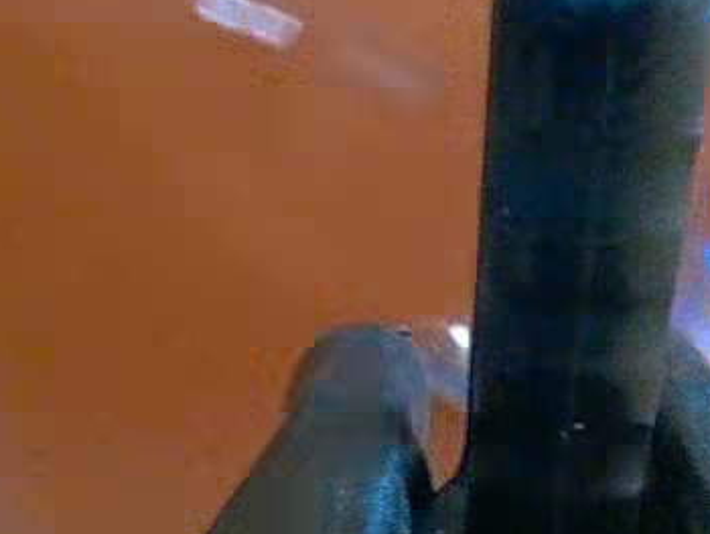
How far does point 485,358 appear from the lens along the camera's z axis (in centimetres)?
6.2

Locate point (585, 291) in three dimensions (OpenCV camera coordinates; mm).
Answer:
(17, 2, 59)

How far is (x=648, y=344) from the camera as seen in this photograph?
0.197 ft

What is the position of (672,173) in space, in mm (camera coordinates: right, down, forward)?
(23, -7, 58)

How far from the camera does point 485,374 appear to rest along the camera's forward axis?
0.062 metres

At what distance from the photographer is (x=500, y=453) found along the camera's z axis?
62 millimetres

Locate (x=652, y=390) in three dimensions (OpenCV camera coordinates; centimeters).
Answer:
(2.3, 1.0, 6.1)

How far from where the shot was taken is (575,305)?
5.9 cm

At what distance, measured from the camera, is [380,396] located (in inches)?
3.00

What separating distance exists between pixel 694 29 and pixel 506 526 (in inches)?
1.54

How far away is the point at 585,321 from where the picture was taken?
5.9 cm

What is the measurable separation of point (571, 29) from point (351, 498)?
0.038 meters

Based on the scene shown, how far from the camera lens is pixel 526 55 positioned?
58 millimetres

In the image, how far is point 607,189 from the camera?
0.190 feet
